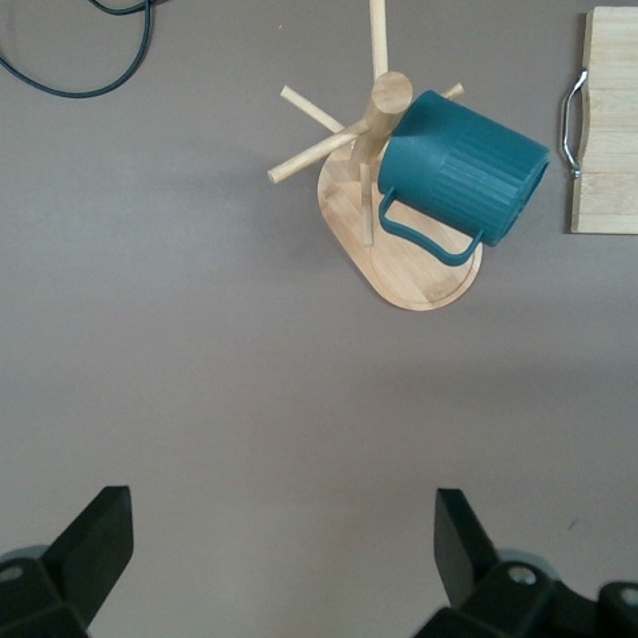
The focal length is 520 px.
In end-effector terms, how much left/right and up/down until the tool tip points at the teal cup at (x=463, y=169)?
0.106 m right; 0.148 m up.

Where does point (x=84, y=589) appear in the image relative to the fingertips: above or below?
Below.

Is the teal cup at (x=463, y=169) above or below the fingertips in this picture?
Above.

